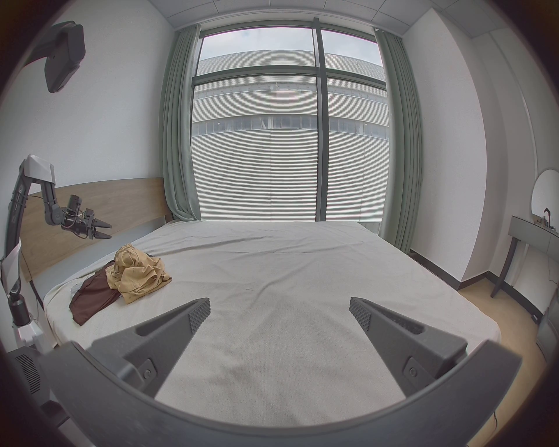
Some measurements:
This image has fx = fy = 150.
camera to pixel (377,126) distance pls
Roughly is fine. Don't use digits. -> One hundred twenty-six centimetres.
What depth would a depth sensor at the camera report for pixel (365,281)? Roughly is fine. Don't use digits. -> Fifty-four centimetres.
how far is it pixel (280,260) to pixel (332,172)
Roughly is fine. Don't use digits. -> One hundred nine centimetres.
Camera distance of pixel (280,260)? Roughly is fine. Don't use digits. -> Seventy-four centimetres.
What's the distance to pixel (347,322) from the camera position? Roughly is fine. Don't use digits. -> Thirty-six centimetres.
